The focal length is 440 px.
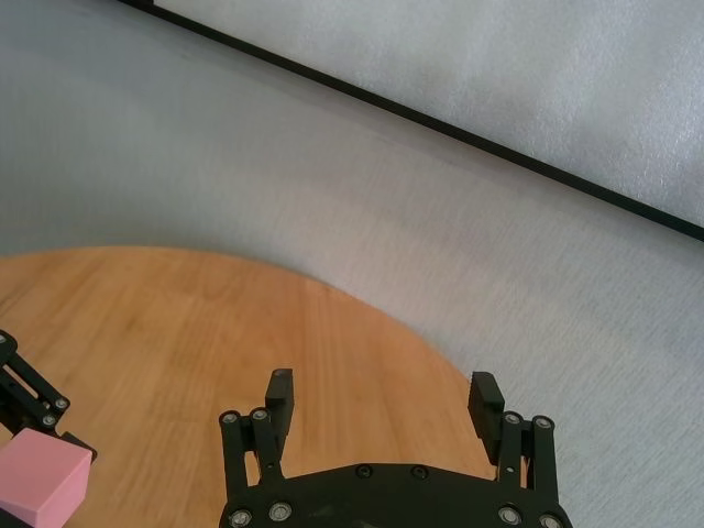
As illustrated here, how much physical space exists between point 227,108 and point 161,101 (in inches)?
4.38

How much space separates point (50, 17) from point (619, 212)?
79.9cm

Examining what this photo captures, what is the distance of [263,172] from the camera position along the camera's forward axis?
57.9 centimetres

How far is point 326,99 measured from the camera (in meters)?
0.517

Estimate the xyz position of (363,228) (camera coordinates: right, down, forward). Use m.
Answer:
(0.015, -0.048, 0.550)

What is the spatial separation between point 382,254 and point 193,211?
29.7cm

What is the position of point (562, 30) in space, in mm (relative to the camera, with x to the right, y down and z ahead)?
(193, -216, 393)

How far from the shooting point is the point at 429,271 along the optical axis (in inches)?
21.08

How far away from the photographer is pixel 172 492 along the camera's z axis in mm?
280

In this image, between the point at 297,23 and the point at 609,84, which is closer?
the point at 609,84

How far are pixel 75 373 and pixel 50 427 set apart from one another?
0.518 feet

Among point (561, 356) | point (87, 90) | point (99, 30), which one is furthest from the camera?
point (87, 90)

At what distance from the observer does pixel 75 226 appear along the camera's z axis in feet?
2.431

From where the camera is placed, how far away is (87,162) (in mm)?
688

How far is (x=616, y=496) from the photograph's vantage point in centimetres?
53.1

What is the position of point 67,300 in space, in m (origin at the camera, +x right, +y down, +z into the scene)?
(-0.264, 0.032, 0.399)

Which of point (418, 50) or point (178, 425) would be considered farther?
point (418, 50)

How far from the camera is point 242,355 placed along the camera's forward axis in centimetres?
41.4

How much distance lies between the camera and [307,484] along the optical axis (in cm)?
10.9

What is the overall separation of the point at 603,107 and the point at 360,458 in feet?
1.253

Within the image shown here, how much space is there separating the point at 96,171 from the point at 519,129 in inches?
24.82

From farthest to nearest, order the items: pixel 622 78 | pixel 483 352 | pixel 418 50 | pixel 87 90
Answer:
pixel 87 90
pixel 483 352
pixel 418 50
pixel 622 78

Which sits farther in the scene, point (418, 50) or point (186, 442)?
point (418, 50)
